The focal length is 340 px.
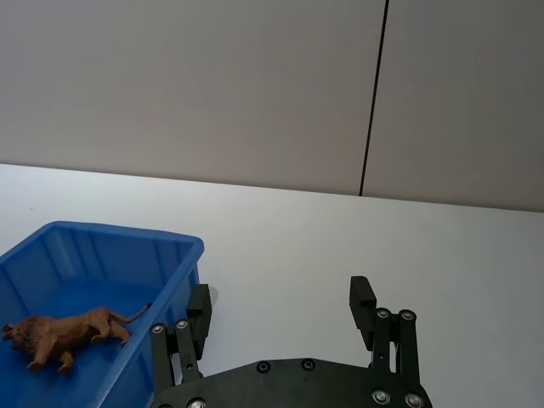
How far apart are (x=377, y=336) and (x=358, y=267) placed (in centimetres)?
26.6

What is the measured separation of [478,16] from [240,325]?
446mm

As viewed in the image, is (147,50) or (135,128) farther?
(135,128)

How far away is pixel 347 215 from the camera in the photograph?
49.3 cm

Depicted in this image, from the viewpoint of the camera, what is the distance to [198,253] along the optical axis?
314 millimetres

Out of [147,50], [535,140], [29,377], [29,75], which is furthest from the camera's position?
[29,75]

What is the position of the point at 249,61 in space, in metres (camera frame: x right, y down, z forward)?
(-0.031, -0.207, 0.484)

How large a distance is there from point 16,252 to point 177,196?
0.833 feet

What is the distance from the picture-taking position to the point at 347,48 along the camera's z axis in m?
0.447

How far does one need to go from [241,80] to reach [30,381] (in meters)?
0.430

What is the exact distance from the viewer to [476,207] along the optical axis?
507 mm

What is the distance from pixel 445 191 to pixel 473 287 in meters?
0.192

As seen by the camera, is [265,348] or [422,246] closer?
[265,348]

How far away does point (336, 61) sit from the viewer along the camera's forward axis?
0.457m

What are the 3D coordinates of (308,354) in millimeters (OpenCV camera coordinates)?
(34, 135, 298)

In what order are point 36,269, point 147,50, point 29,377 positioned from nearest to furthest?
1. point 29,377
2. point 36,269
3. point 147,50

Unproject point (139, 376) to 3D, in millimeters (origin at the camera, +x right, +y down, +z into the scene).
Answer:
(-95, 125, 240)

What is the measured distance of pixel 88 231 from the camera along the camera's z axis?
1.127 ft

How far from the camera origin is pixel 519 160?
0.465 metres

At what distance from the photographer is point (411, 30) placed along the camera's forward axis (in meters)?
0.419

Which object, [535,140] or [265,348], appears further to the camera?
[535,140]

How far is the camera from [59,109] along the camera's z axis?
1.890 feet

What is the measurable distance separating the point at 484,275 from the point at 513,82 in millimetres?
247
